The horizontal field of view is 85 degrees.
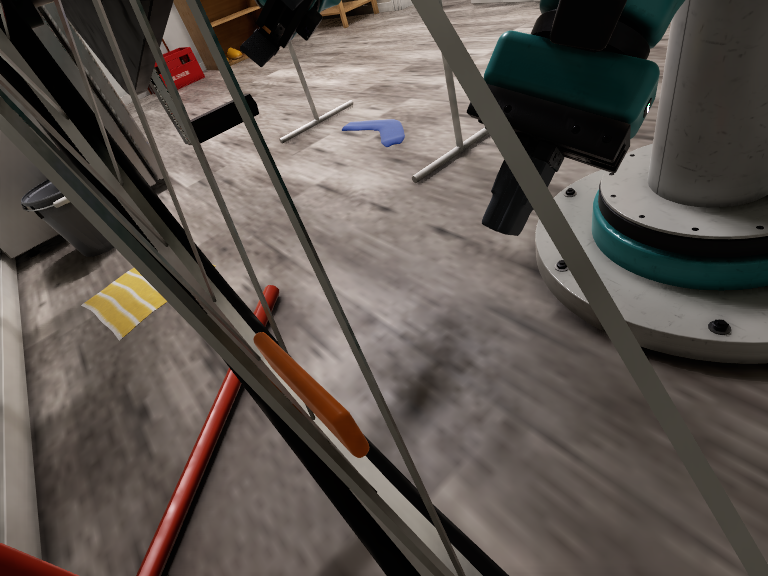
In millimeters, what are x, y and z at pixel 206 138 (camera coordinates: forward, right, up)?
(529, -222, 187)

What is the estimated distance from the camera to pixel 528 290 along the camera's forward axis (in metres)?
0.81

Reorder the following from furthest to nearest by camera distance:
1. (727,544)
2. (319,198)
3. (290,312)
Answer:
1. (319,198)
2. (290,312)
3. (727,544)

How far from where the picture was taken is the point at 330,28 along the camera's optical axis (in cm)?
387.4

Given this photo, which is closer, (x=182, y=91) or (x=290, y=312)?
(x=290, y=312)

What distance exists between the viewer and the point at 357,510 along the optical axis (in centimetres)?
20.1

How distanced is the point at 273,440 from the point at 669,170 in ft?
2.51

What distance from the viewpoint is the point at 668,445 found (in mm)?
542

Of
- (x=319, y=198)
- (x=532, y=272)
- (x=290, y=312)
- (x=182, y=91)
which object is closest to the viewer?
(x=532, y=272)

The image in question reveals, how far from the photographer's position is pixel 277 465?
2.198 feet

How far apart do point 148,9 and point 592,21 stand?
9.94 inches

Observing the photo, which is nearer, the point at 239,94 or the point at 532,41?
the point at 239,94

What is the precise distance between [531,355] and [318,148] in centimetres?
127.7

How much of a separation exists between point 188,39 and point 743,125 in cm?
445.0

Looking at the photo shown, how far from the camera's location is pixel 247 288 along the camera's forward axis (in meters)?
1.06

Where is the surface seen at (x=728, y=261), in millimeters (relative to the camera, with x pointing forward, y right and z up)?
(608, 496, 38)

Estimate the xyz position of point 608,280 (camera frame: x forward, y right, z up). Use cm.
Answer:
(71.2, 37.8, 1.3)

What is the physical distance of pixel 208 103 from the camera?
2847 mm

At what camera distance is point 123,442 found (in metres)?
0.79

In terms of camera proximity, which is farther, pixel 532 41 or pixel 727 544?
pixel 727 544

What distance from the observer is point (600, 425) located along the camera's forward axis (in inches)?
22.96

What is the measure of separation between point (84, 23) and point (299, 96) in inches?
82.04

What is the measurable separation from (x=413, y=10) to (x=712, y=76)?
349.9cm
